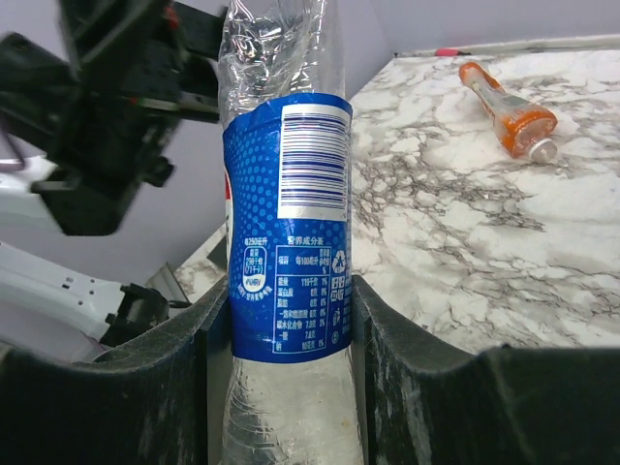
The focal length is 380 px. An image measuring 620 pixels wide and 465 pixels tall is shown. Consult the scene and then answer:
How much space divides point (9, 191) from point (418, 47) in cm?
84.8

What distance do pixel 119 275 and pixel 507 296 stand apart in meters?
0.72

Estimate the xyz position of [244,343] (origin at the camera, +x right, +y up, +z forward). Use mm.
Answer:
(-16, -25, 89)

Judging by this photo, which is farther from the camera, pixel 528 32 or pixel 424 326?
pixel 528 32

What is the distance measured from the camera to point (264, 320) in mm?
102

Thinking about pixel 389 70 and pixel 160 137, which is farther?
pixel 389 70

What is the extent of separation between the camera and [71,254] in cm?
72.2

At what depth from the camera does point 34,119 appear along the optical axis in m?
0.27

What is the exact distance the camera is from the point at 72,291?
47.2 centimetres

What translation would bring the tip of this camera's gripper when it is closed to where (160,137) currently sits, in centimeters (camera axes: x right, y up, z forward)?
(-11.3, 9.6, 14.5)

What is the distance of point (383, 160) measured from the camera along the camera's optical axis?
65.8 cm

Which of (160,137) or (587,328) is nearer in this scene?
(160,137)

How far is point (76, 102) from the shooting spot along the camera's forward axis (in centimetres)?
27.8

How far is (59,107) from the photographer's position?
275mm

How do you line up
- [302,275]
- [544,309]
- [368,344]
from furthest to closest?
1. [544,309]
2. [302,275]
3. [368,344]

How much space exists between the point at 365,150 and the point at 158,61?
506mm

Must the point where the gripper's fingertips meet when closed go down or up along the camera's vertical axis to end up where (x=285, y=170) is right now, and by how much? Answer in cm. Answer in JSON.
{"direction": "up", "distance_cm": 3.7}

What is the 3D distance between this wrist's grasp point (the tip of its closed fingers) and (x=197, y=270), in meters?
0.64

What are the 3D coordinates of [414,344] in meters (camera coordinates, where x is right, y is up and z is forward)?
(0.020, -0.022, 0.076)

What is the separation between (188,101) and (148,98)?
0.092ft

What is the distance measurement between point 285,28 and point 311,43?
0.41 inches

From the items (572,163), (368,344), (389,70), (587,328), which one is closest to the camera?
(368,344)

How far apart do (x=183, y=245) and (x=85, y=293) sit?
1.167ft

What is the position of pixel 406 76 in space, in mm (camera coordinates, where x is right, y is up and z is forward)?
(200, 341, 809)

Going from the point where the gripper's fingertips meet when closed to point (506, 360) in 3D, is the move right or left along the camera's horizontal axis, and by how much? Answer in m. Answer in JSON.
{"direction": "right", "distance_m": 0.023}

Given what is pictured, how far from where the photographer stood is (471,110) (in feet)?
2.03

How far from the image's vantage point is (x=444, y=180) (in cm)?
54.7
